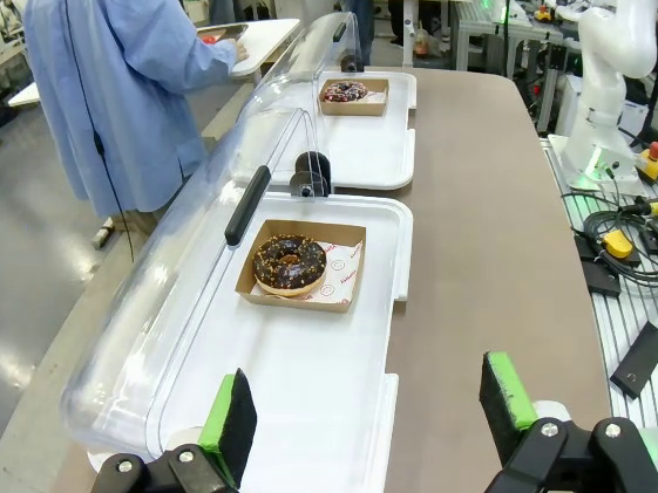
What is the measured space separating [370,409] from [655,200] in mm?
903

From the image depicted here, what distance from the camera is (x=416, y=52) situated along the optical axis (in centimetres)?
267.4

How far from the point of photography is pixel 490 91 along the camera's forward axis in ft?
3.34

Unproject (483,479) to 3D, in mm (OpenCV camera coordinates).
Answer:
(158, 235, 367)

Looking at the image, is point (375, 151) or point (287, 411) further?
point (375, 151)

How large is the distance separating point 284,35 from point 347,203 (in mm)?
1102

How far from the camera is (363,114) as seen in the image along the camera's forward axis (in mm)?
849

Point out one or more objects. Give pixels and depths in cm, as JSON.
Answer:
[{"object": "chocolate donut", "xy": [290, 264], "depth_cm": 54.1}]

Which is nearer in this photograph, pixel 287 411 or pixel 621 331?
pixel 287 411

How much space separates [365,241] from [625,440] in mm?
505

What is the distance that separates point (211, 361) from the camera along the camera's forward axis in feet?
1.48

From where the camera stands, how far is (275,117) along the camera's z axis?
0.50m

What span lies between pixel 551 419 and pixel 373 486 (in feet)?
1.03

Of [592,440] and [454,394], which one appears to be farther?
[454,394]

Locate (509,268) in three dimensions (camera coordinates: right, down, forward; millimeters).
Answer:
(264, 32, 584)

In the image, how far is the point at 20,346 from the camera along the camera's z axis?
1.45 meters

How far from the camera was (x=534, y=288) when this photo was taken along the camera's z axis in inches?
21.89

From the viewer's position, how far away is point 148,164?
76.2 cm
